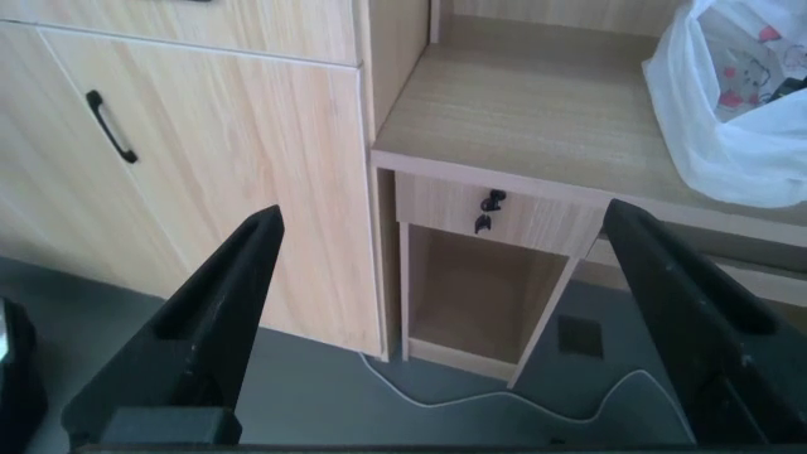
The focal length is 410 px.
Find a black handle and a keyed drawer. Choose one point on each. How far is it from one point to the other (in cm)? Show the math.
Black handle: pixel (93, 96), depth ~ 54.1 cm
Keyed drawer: pixel (547, 225), depth ~ 54.2 cm
Gap in the image plane ~ 62.4 cm
Depth gap = 54.2 - 54.1 = 0.1 cm
Total distance = sqrt(gap in the image plane**2 + depth gap**2) = sqrt(62.4**2 + 0.1**2) = 62.4 cm
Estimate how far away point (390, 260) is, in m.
0.72
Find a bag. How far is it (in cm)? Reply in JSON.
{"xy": [733, 46], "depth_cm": 57.8}
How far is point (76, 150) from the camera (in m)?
0.66
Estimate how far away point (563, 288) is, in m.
0.65
